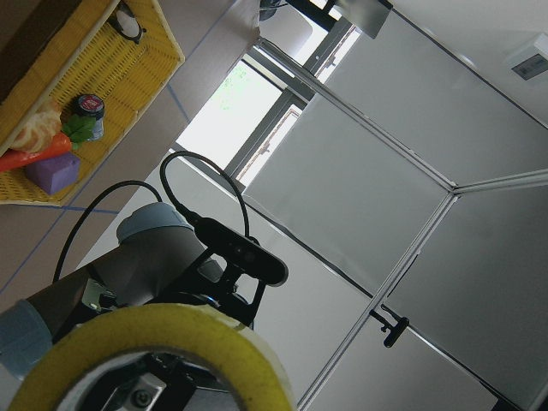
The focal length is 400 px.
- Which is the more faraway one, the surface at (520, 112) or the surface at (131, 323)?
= surface at (520, 112)
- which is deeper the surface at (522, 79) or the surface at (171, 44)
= surface at (522, 79)
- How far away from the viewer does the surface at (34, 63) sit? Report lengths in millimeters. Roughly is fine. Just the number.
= 553
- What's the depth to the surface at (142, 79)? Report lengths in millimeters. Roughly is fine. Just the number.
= 792
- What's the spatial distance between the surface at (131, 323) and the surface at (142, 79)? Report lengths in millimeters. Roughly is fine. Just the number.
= 743
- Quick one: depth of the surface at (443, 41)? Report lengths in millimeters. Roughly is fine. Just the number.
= 2786
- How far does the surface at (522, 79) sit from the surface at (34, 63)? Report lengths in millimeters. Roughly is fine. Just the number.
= 2905
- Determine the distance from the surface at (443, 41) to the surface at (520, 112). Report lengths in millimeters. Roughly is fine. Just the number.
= 766
